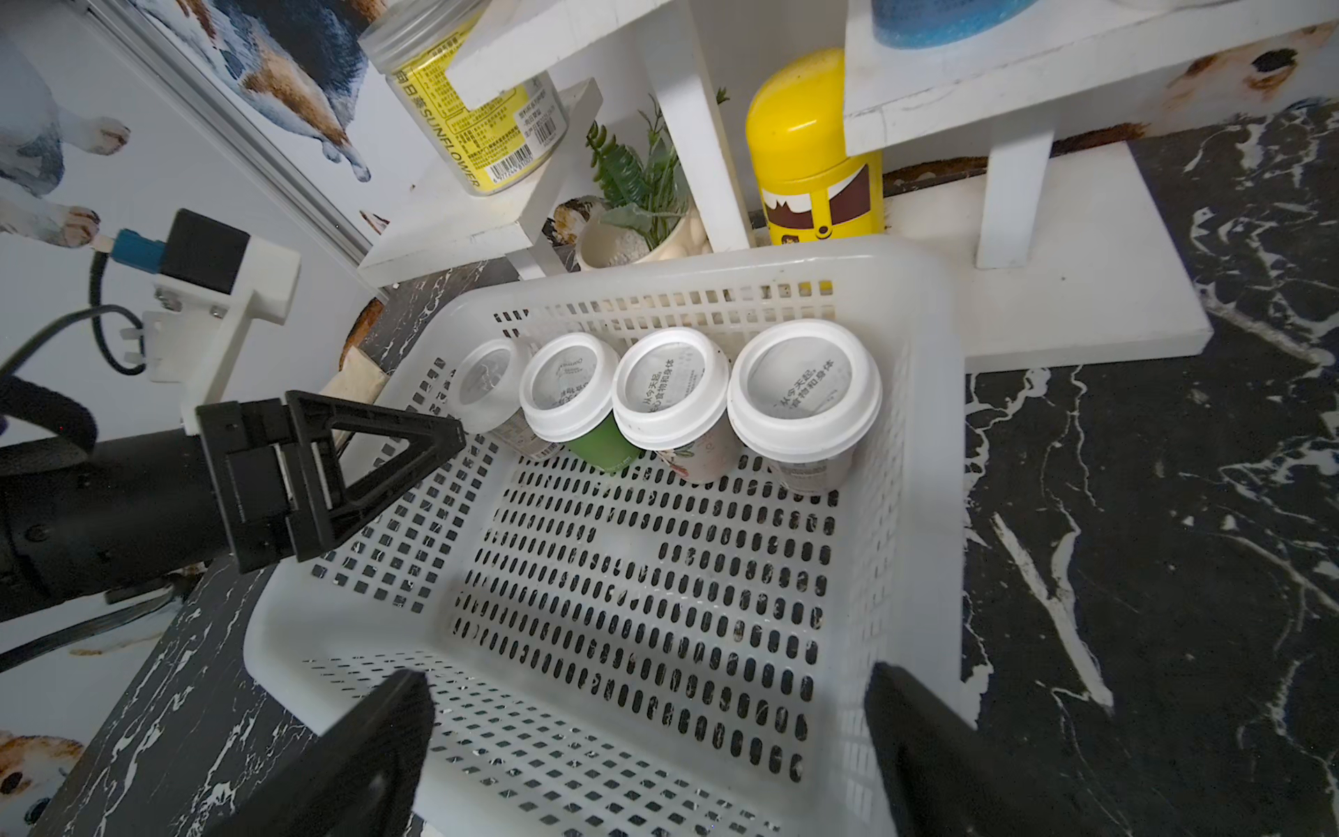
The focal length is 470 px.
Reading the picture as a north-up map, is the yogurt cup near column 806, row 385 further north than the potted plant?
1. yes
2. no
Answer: 2
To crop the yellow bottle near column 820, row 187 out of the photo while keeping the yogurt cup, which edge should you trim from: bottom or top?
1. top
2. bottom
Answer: 1
